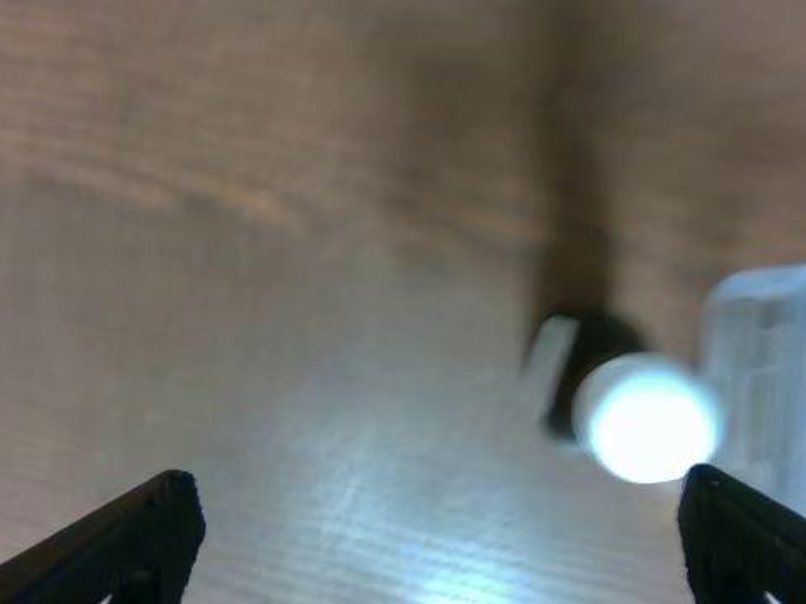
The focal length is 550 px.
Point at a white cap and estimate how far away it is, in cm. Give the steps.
Pixel: (645, 405)
Edges: (611, 472), (681, 367)
Size in pixels = √((681 - 611)² + (472 - 367)²) = 126 px
True size ≈ 3.2 cm
Distance from the camera = focal length × true size / size in pixels = 550 × 3.2 / 126 = 14.0 cm
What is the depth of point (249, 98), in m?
0.249
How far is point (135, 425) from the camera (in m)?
0.257
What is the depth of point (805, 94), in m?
0.238
